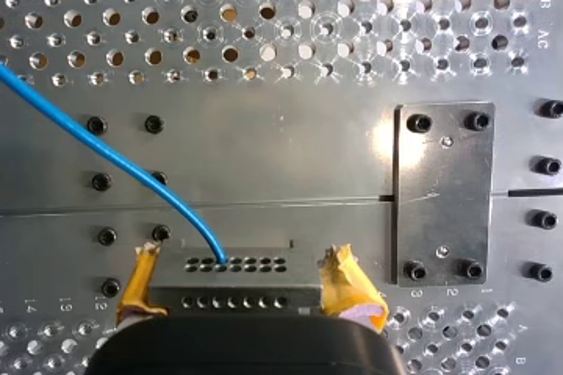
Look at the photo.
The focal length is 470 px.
Input: Teleop here, how wide is the bolted metal plate seen at (443, 166) so I can set the jaws? No need to be exact. Tell me briefly.
Output: Something like 5 cm.
Input: Next: overall length of the bolted metal plate seen at (443, 166). No need to be exact. Tell me briefly.
Output: It's 10 cm long.
Input: What's the camera's distance to the bolted metal plate seen at (443, 166)? No need to be exact. Tell me briefly.
Output: It's about 25 cm away.
